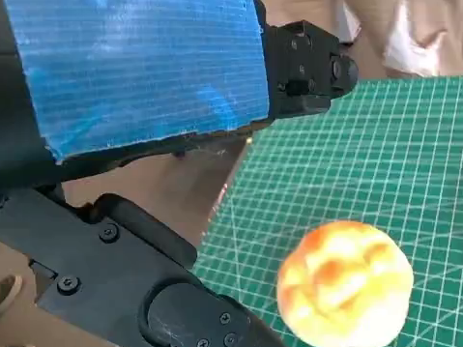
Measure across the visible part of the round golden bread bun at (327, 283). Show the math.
Real span ≈ 7.4 cm
Endpoints: (278, 274), (408, 298)
Span in the image = √((408 - 278)² + (298 - 274)²) = 132 px
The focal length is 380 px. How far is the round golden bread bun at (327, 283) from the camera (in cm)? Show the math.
Depth = focal length · real span / span in the image = 380 · 7.4 / 132 = 21.3 cm
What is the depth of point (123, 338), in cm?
8.4
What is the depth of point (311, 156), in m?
0.33
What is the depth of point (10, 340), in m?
1.60
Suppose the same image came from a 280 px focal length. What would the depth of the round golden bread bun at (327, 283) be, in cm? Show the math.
Depth = focal length · real span / span in the image = 280 · 7.4 / 132 = 15.7 cm
